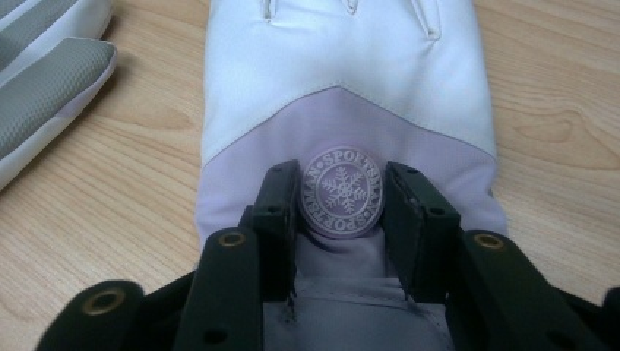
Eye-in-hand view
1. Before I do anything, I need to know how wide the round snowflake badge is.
~2.2 centimeters.
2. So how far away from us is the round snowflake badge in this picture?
~8.5 centimeters.
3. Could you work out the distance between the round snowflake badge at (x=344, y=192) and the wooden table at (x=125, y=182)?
~10.2 centimeters.
